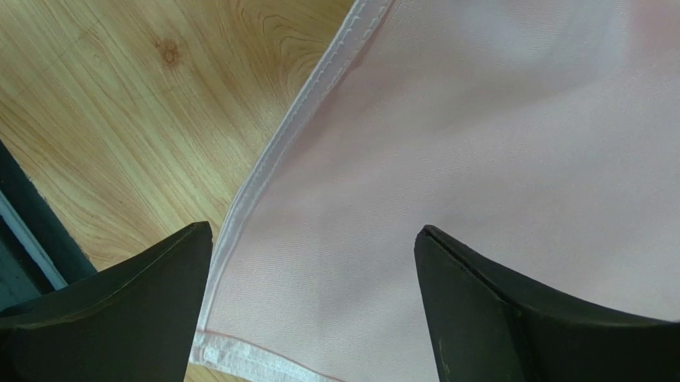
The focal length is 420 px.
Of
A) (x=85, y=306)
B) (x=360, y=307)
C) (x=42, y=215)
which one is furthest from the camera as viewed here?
(x=42, y=215)

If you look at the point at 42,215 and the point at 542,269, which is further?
the point at 42,215

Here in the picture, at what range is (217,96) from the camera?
0.213 meters

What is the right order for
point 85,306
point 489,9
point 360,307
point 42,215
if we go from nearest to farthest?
1. point 85,306
2. point 489,9
3. point 360,307
4. point 42,215

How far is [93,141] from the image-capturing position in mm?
225

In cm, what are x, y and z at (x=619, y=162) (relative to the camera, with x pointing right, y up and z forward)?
(12.3, 1.3, 19.3)

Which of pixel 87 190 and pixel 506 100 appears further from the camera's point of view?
pixel 87 190

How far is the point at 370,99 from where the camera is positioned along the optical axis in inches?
8.00

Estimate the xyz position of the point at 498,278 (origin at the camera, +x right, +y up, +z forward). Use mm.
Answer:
(36, -20, 98)

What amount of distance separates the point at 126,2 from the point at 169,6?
0.081 feet

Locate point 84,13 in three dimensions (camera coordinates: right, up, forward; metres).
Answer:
(-0.139, 0.097, 0.217)

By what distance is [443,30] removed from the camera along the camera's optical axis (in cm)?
19.5

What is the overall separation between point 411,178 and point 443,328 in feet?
0.317

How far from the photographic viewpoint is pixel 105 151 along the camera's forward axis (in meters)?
0.225

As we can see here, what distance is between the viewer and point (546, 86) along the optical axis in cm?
19.3

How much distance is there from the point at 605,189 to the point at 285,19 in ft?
0.551

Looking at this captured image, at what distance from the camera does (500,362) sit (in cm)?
8.4

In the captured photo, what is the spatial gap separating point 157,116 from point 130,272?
0.468 ft

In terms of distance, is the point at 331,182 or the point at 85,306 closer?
the point at 85,306

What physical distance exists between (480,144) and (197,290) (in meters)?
0.140

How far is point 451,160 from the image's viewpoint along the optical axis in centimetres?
20.2

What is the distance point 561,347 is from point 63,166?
25.6 centimetres

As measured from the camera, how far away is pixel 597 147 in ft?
0.633
